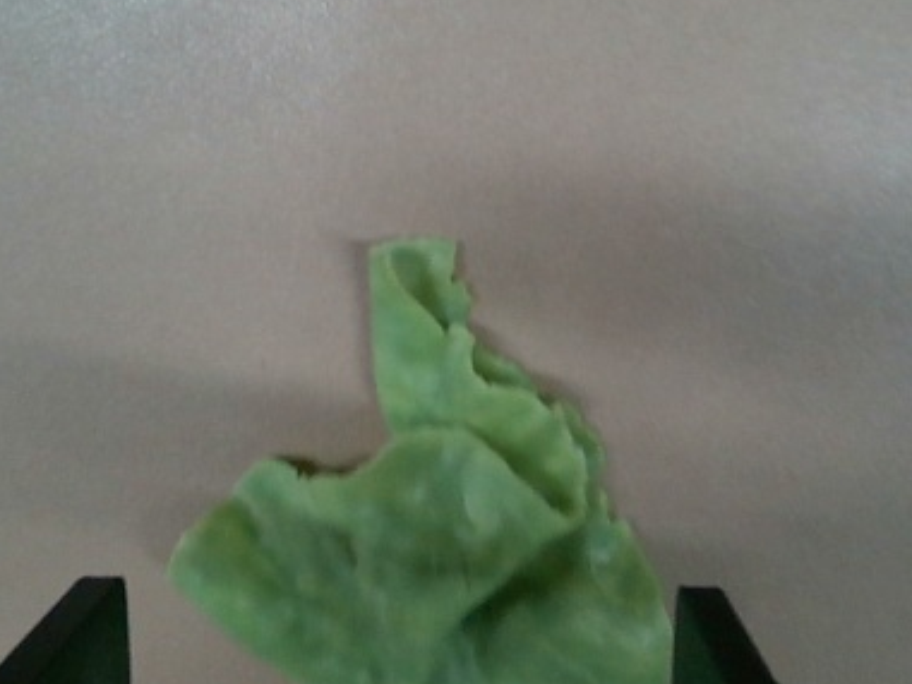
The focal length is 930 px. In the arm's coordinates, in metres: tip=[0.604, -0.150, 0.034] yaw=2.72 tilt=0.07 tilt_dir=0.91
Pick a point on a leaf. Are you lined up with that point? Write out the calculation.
Leaf: pixel (454, 618)
Spot straight below the gripper: (410, 581)
Gap right in the image: about 0.009 m
Gap up in the image: about -0.008 m
Image right, in the arm's axes = (cos(yaw), sin(yaw)) = (cos(2.72), sin(2.72)) = (-0.912, 0.409)
Image up, in the arm's axes = (-sin(yaw), cos(yaw)) = (-0.409, -0.912)
Move = gap right * image right + gap up * image up = 0.009 * (-0.912, 0.409) + (-0.008) * (-0.409, -0.912) = (-0.005, 0.011) m
New position = tip + move = (0.604, -0.150) + (-0.005, 0.011) = (0.599, -0.139) m
Distance to move = sqrt((-0.005)^2 + 0.011^2) = 0.012 m
Lined up (within 0.02 m)? 0.012 < 0.02, so yes
